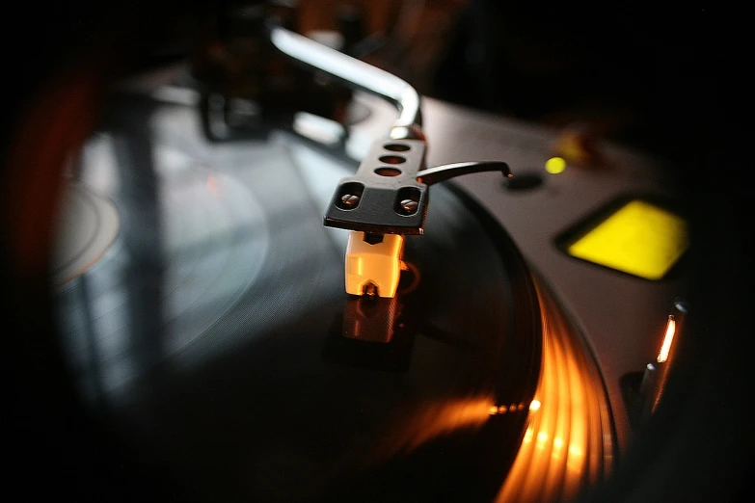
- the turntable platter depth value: 13.1in
